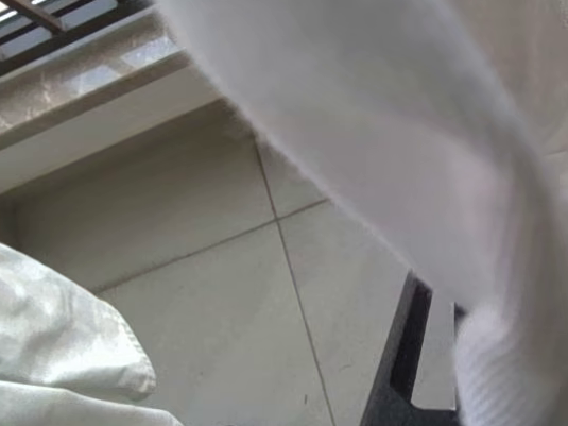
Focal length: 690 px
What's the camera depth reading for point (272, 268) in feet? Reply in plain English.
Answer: Somewhere near 4.7 feet.
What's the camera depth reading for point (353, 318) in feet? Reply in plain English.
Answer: Somewhere near 4.4 feet.
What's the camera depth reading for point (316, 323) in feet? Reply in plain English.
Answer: Somewhere near 4.5 feet.
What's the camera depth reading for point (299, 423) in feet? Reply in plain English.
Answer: Somewhere near 4.5 feet.
